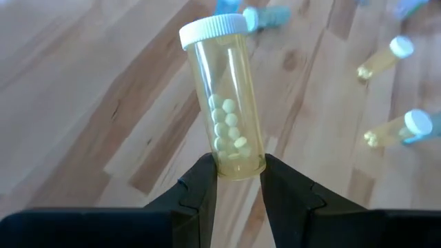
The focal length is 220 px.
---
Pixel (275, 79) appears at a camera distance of 28 cm.
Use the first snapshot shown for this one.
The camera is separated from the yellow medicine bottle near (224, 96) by 9 cm.
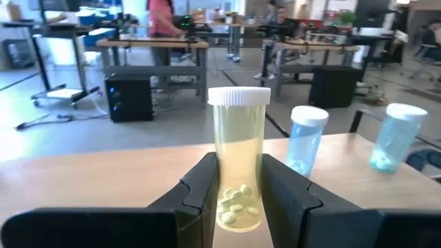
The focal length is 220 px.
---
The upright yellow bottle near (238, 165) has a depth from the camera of 10 cm.
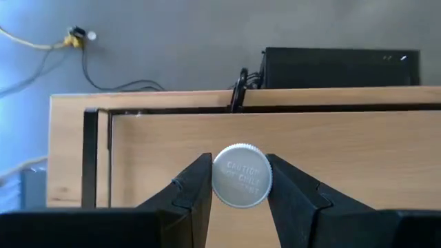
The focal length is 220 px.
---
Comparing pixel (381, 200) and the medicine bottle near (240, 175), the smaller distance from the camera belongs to the medicine bottle near (240, 175).
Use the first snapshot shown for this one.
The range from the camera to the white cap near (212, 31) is 8 cm.
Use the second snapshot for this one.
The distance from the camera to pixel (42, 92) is 306 cm.
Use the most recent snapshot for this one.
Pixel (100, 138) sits 18 cm from the camera.
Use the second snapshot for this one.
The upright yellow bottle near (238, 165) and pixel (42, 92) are 391 cm apart.
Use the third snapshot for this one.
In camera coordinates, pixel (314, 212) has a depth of 6 cm.
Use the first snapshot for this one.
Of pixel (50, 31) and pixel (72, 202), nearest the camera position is pixel (72, 202).
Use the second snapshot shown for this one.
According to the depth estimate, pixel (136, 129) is 246 cm from the camera.
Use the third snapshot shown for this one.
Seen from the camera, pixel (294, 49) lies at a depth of 68 cm.
